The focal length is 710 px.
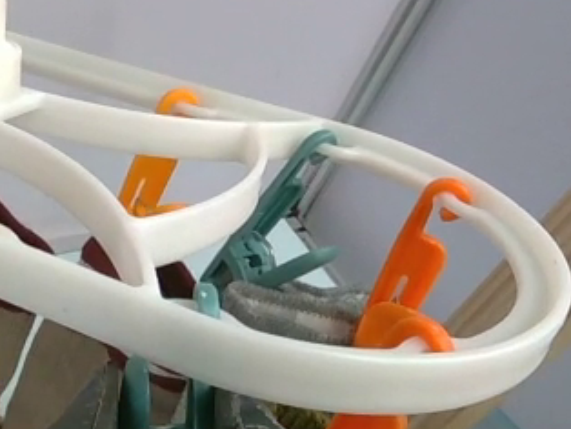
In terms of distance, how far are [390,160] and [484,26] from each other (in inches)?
27.03

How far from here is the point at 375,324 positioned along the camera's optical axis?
0.164 metres

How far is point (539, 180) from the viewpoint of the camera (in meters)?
0.826

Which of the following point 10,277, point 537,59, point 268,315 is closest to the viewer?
point 10,277

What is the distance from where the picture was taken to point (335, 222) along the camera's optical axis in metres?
1.059

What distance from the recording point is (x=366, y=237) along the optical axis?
3.341 feet

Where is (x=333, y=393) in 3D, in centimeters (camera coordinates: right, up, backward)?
(0.8, -3.0, -12.0)

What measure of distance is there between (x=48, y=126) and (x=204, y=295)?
8.3 centimetres

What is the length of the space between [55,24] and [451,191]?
19.86 inches

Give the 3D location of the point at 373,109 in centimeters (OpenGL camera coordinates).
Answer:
(11.1, 13.3, -97.5)

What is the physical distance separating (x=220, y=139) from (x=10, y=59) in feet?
0.194

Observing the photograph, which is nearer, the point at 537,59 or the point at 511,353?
the point at 511,353

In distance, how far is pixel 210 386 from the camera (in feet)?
0.409

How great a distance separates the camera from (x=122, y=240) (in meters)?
0.142

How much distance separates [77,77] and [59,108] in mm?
42

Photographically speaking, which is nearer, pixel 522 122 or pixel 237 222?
pixel 237 222

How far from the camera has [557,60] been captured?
2.613ft

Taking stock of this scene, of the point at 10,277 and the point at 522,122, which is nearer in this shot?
the point at 10,277

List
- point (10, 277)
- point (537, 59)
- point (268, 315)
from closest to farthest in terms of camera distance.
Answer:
point (10, 277) → point (268, 315) → point (537, 59)

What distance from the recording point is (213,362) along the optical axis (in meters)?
0.119

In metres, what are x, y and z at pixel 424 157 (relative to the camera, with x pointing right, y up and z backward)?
(0.038, 0.015, -0.211)

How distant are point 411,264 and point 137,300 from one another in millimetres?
85

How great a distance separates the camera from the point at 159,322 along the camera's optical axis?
4.74 inches
